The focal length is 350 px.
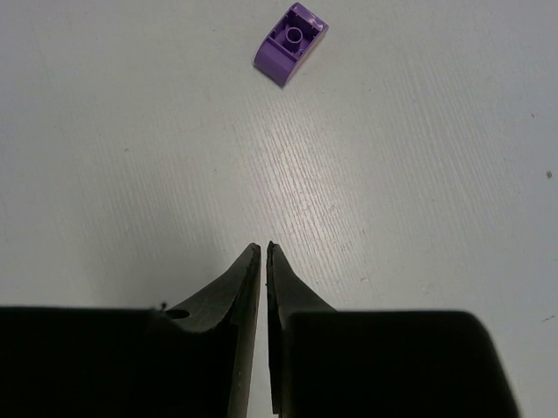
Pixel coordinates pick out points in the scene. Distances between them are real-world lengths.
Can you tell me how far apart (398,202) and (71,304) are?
10.80 inches

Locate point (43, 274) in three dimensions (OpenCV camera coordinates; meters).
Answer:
(-0.181, 0.050, 0.261)

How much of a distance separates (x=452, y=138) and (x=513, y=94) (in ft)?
0.242

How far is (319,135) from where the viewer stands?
0.953 ft

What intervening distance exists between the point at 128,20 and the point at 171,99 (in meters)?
0.074

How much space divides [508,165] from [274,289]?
30.0 cm

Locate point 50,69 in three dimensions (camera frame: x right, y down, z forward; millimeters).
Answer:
(-182, -111, 273)

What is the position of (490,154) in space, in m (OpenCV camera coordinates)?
(0.188, -0.049, 0.305)

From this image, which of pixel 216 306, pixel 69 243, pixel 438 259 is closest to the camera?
pixel 216 306

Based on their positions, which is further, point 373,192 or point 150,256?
point 373,192

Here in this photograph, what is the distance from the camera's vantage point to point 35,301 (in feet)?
0.849

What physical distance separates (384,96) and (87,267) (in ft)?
0.923

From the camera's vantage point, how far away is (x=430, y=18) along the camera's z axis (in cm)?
30.9

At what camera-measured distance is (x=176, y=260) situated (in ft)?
0.890

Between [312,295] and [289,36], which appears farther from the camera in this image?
[289,36]

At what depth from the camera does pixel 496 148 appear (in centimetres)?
30.6

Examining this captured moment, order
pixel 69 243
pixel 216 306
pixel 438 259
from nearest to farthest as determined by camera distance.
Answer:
pixel 216 306 < pixel 69 243 < pixel 438 259

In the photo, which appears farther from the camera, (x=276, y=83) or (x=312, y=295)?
(x=276, y=83)

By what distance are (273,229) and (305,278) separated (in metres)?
0.048

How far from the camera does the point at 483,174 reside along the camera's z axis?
303mm

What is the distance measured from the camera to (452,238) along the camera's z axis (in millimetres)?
296

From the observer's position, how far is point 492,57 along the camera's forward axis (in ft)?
1.024

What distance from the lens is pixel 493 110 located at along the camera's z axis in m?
0.308
